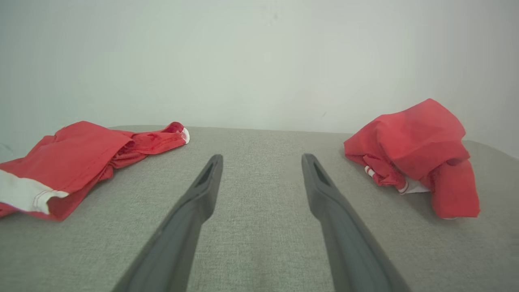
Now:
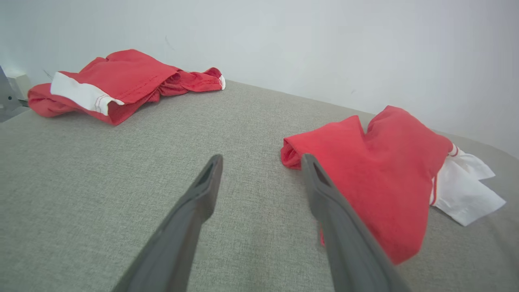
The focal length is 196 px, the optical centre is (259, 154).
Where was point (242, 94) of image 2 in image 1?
[208, 144]
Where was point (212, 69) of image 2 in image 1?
[173, 123]
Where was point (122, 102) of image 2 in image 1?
[66, 193]
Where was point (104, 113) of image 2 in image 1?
[45, 212]
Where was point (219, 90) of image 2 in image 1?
[183, 145]
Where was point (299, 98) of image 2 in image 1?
[268, 136]
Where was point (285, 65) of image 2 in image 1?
[251, 100]
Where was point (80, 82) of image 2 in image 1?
[19, 177]
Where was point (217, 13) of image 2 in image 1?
[174, 62]
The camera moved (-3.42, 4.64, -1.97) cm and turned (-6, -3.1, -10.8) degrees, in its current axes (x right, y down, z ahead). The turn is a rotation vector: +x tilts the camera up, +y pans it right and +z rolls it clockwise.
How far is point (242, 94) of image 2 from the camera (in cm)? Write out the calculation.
Match in image 1: (208, 144)
Lens distortion: small
Without the rotation = (208, 144) rotated by (6, 3.1, 10.8) degrees = (223, 115)
Shift in y = 115 - 94 = 21 px
Pixels from centre = 115 - 154 = -39 px
Depth = (focal length × move down - pixels from centre × move ahead) / shift = (196 × 4.64 - (-39) × (-1.97)) / 21 = (909.44 - 76.83) / 21 = 832.61 / 21 = 39.6 cm
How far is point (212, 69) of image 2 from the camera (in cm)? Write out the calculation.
Match in image 1: (173, 123)
Lens distortion: small
Without the rotation = (173, 123) rotated by (6, 3.1, 10.8) degrees = (192, 88)
Shift in x = 192 - 212 = -20 px
Pixels from centre = 192 - 259 = -67 px
Depth = (focal length × move right - pixels from centre × move ahead) / shift = (196 × (-3.42) - (-67) × (-1.97)) / (-20) = (-670.32 - 131.99) / (-20) = -802.31 / (-20) = 40.1 cm
